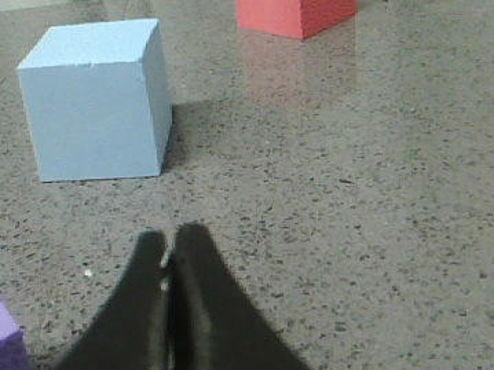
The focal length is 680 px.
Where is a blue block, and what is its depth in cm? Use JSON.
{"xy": [91, 79], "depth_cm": 30.7}
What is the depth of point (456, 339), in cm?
21.1
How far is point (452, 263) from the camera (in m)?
0.242
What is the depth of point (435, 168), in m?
0.297
